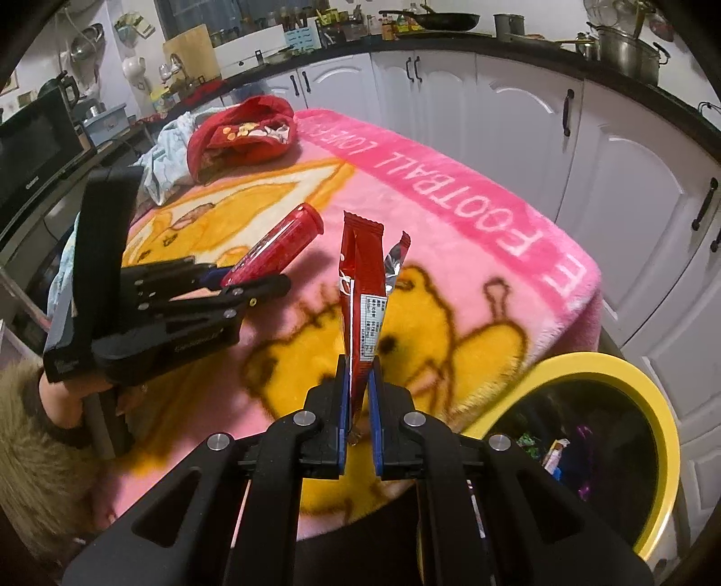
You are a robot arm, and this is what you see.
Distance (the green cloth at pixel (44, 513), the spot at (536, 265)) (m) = green cloth not found
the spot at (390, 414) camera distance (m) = 0.084
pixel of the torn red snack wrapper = (363, 278)
